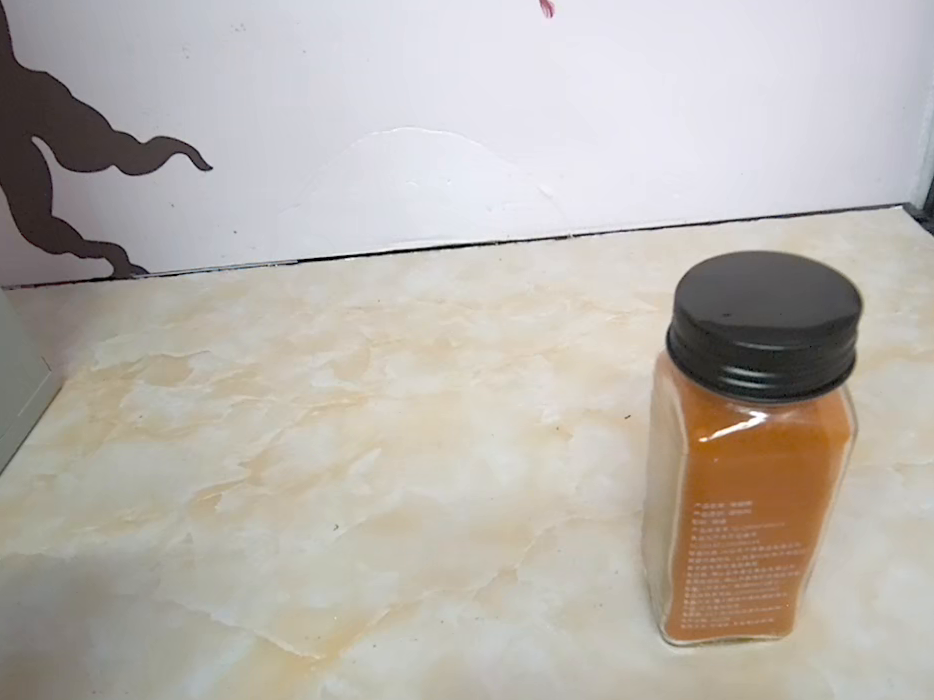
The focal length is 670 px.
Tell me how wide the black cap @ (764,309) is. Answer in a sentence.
From the image, the width of the black cap @ (764,309) is estimated at 1.5 inches.
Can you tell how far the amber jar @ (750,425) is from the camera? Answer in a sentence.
The range from the camera to the amber jar @ (750,425) is 6.2 inches.
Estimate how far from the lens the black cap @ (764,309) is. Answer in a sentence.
In this image, the depth of the black cap @ (764,309) is roughly 6.1 inches.
